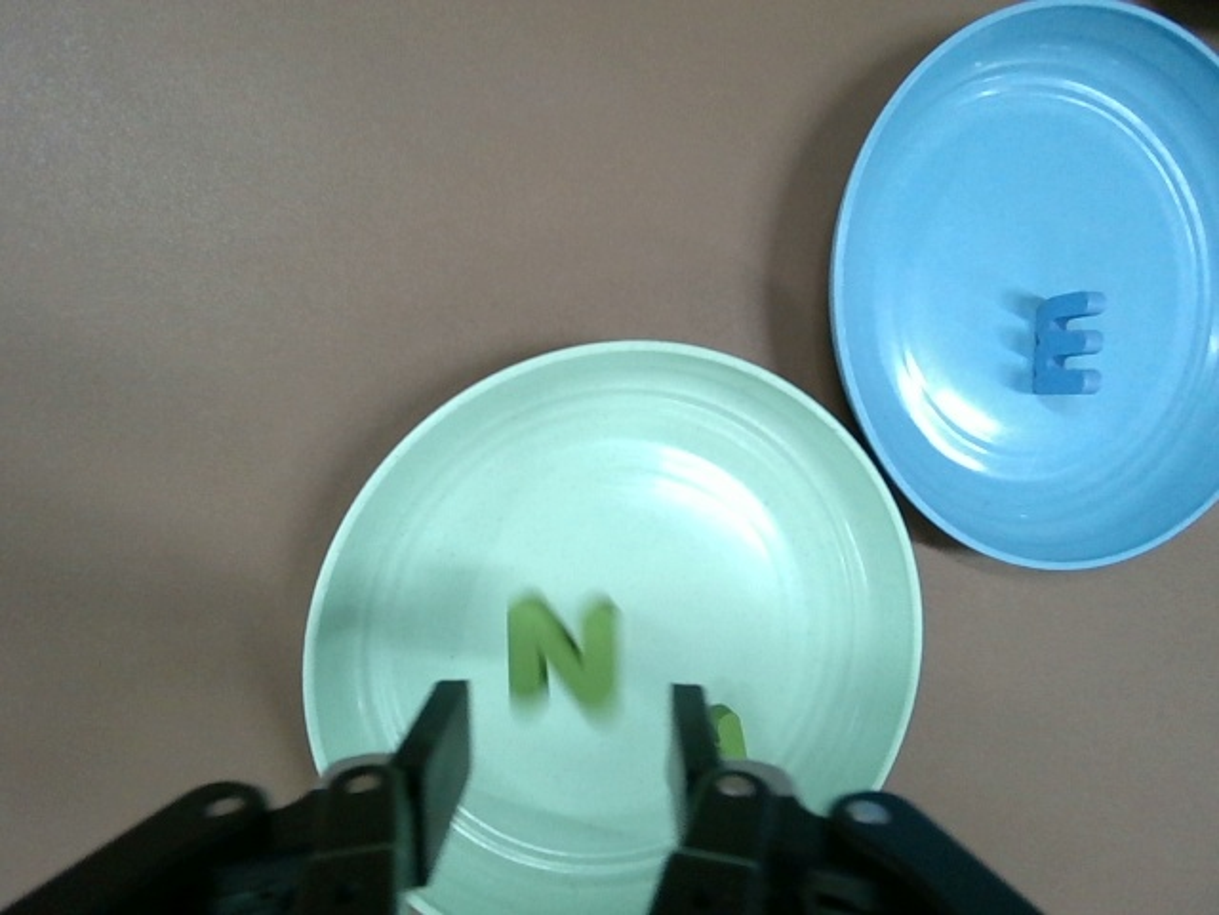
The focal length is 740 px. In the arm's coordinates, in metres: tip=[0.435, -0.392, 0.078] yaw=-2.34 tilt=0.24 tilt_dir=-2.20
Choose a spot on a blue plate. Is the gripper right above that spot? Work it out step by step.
Blue plate: pixel (1039, 166)
Where the gripper would land: (527, 643)
Error right in the picture ≈ 0.194 m
Error up in the picture ≈ 0.163 m
Picture right, in the arm's axes = (cos(yaw), sin(yaw)) = (cos(-2.34), sin(-2.34)) = (-0.696, -0.718)
Picture up, in the arm's axes = (-sin(yaw), cos(yaw)) = (0.718, -0.696)
Move = error right * picture right + error up * picture up = 0.194 * (-0.696, -0.718) + 0.163 * (0.718, -0.696) = (-0.018, -0.253) m
Goal = tip + move = (0.435, -0.392) + (-0.018, -0.253) = (0.417, -0.645) m
Distance to move = sqrt((-0.018)^2 + (-0.253)^2) = 0.254 m
Lined up (within 0.02 m)? 0.254 >= 0.02, so no
